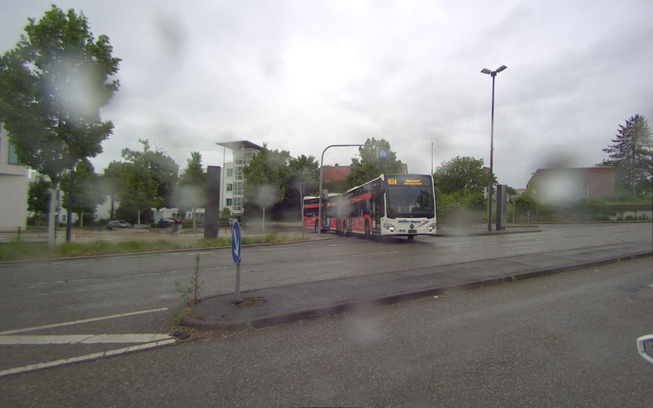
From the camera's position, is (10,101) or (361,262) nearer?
(361,262)

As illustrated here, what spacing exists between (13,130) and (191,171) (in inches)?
872

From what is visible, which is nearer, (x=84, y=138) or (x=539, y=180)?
(x=84, y=138)

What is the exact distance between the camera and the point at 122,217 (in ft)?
207

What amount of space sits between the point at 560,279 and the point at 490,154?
54.6 feet

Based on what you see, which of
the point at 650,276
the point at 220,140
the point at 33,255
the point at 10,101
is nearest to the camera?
the point at 650,276

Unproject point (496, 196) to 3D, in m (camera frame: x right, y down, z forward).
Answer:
(11.54, -0.69, 23.13)

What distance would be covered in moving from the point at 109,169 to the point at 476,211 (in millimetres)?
63556

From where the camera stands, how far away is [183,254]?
34.1 ft

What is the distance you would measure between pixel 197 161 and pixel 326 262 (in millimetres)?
28431

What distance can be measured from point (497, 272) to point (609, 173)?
3210 inches

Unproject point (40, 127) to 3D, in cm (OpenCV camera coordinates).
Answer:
(-906, -238, 1052)

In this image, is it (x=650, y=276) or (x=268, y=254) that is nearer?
(x=650, y=276)

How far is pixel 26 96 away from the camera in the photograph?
1033 cm

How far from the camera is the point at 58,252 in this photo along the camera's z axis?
32.5ft

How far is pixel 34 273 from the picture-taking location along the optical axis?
7.17 m

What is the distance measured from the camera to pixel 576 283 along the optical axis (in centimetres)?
653

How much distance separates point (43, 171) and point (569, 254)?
55.0ft

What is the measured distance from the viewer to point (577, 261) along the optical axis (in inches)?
332

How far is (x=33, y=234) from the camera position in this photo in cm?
1343

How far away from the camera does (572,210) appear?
39.6m

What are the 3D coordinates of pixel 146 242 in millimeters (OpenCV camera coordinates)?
(-6608, 1242, 12114)

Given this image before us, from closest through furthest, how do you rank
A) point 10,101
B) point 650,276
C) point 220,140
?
point 650,276
point 10,101
point 220,140
